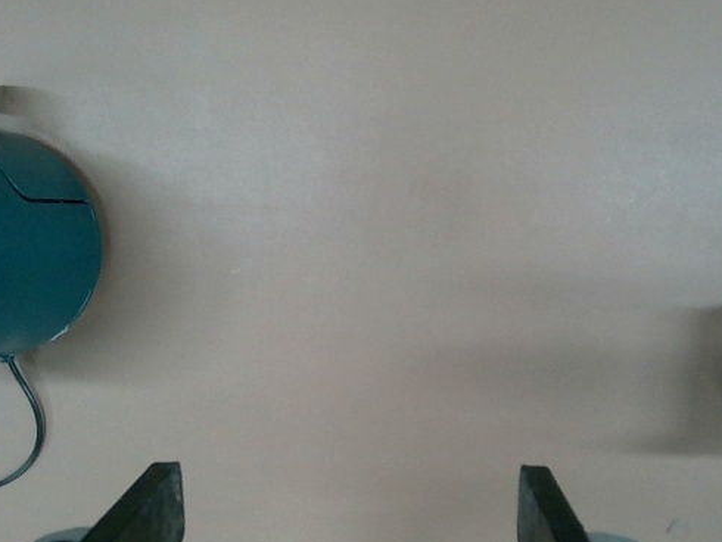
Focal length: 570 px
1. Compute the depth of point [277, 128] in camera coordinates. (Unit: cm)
About 58.1cm.
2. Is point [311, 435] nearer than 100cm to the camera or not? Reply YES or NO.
YES
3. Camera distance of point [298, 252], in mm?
About 593mm.
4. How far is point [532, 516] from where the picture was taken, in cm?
Roughly 13.6cm from the viewpoint.
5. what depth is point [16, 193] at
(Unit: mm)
460mm from the camera.
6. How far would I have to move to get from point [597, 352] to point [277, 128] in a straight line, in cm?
Roughly 41.5cm.
